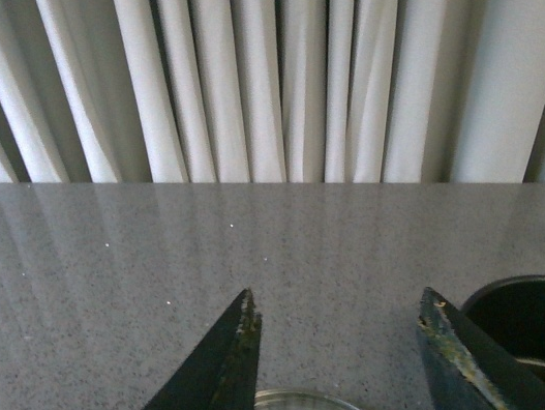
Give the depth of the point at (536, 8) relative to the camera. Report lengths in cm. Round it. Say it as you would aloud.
Forty-seven centimetres.

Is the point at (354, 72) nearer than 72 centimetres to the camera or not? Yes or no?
Yes.

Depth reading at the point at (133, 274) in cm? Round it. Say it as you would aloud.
Forty-four centimetres.

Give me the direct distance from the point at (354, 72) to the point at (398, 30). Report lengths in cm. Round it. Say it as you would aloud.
Seven centimetres.

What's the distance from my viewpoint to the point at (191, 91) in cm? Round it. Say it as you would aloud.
Fifty-four centimetres.

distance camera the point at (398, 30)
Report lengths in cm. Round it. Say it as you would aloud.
Fifty centimetres.

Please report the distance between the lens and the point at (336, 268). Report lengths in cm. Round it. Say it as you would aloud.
Forty-four centimetres.

